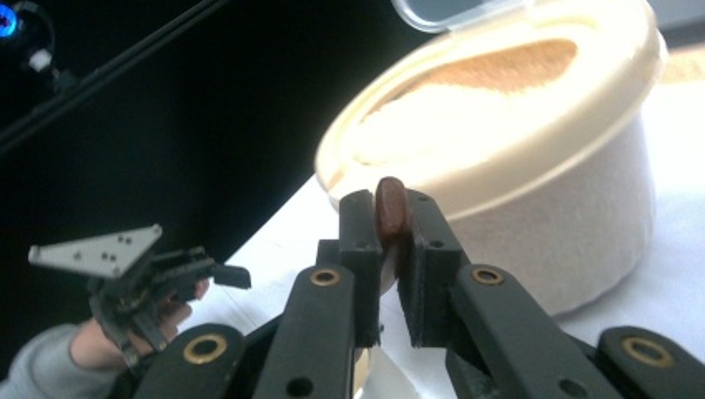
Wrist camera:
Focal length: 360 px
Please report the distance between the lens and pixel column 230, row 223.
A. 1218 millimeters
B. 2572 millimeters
A

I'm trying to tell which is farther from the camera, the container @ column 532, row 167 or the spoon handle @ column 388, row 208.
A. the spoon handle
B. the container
B

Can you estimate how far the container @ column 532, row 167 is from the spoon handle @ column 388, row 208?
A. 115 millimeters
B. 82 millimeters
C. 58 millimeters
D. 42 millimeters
B

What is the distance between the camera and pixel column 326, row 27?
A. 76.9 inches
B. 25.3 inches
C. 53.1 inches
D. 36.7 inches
C

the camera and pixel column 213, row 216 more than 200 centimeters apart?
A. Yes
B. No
B

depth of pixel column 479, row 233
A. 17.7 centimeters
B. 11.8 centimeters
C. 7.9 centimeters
A

